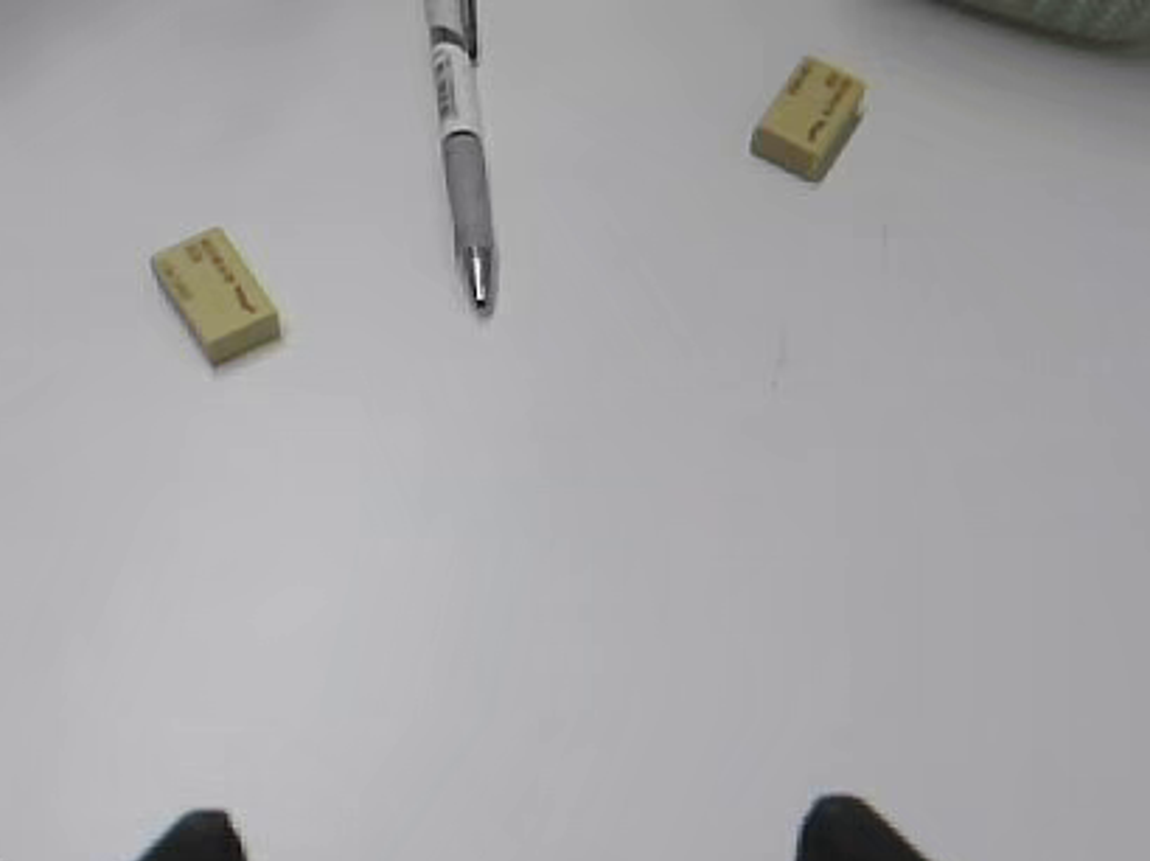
how long is the thing, the eraser located at (206,279)
Report lengths in centimetres. 3.4 centimeters.
Across, is the eraser located at (206,279) bigger than 4.7 centimeters? Answer yes or no. No.
What's the z-distance of the eraser located at (206,279) from the camera in centimetres? 36.2 centimeters.
What's the camera depth reading for the pen in centimetres? 37.6 centimeters.
